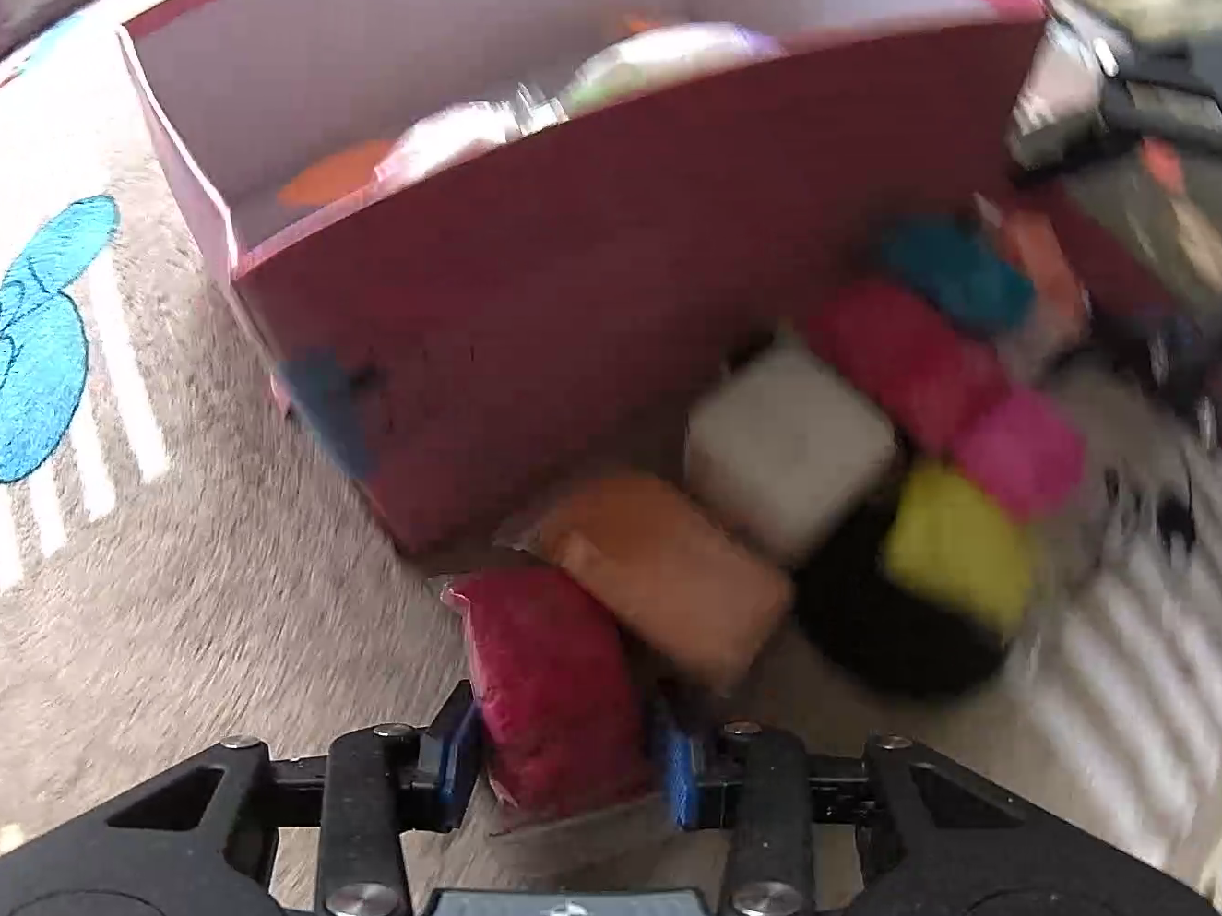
| the dark red clay packet at [563, 684] aperture needed | 1.2 in. |
| est. distance the plush cartoon-print blanket at [63, 564] to the box at [619, 288] | 7.6 in. |
| the dark red clay packet at [563, 684] major axis length | 2.1 in. |
